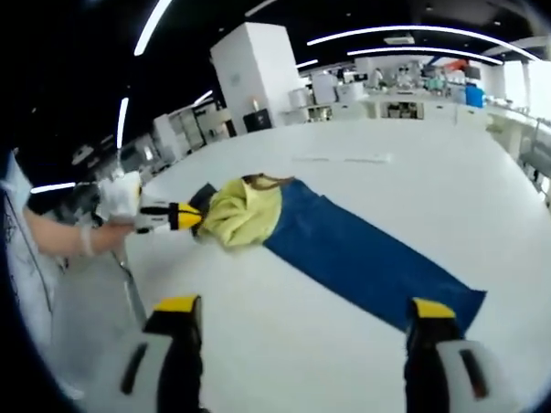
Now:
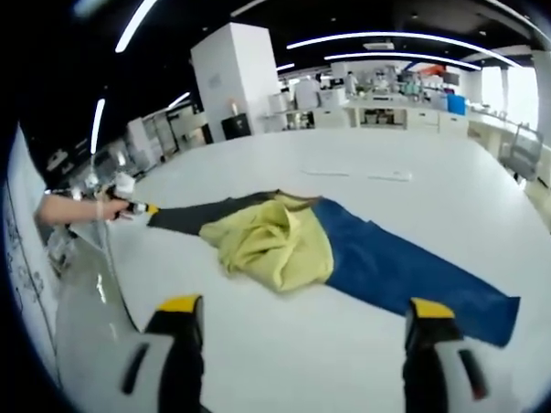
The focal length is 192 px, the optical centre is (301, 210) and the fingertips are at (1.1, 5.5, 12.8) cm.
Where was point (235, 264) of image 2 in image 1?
[206, 228]
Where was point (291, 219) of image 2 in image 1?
[249, 193]
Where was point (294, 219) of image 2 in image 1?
[253, 193]
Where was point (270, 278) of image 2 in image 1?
[222, 236]
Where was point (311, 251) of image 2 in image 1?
[262, 219]
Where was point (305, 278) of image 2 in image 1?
[248, 237]
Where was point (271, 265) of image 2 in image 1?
[226, 226]
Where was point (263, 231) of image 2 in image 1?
[227, 202]
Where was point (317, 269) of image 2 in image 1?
[259, 231]
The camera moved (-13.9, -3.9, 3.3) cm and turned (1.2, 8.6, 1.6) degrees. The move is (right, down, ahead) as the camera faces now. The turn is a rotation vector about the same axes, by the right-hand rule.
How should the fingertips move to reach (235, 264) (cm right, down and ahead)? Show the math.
Same point in image 1: (206, 228)
Lens distortion: too large to triangulate
Depth ≈ 29.2 cm
Right of the camera ≈ -10.8 cm
Down from the camera ≈ 8.7 cm
Offset = (right, down, depth) - fingertips = (-10.8, 8.7, 29.2) - (1.1, 5.5, 12.8) = (-11.9, 3.2, 16.4) cm
Between the fingers? no
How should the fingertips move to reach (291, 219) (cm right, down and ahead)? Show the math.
Same point in image 1: (249, 193)
Lens distortion: small
Corrected for the turn = (249, 193) rotated by (-1.2, -8.6, -1.6) degrees = (216, 198)
Disparity in x = 216 - 291 = -75 px
Pixels from centre = 216 - 301 = -85 px
Depth = (focal length * move right - pixels from centre * move ahead) / disparity = (192 * (-13.9) - (-85) * 3.3) / (-75) = (-2668.8 - (-280.5)) / (-75) = -2388.3 / (-75) = 31.8 cm
Right of the camera = (x - centre x) * depth / focal length = (291 - 301) * 31.8 / 192 = -1.7 cm
Down from the camera = (y - centre y) * depth / focal length = (219 - 210) * 31.8 / 192 = 1.5 cm
Offset = (right, down, depth) - fingertips = (-1.7, 1.5, 31.8) - (1.1, 5.5, 12.8) = (-2.8, -4.0, 19.0) cm
Between the fingers? no
